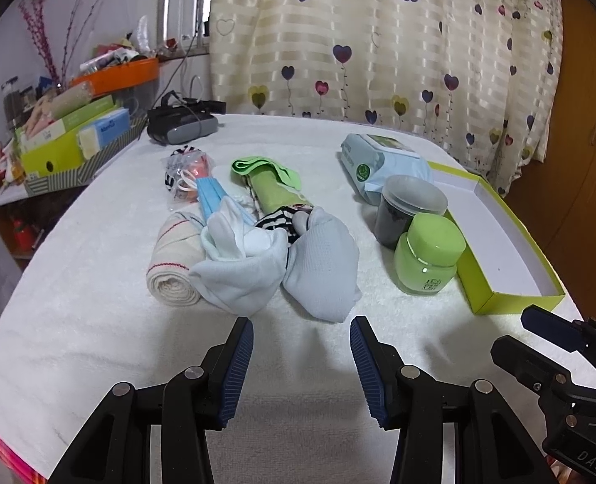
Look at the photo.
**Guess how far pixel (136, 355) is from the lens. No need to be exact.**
14 cm

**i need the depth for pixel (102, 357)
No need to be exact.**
14 cm

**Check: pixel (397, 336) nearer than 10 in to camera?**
yes

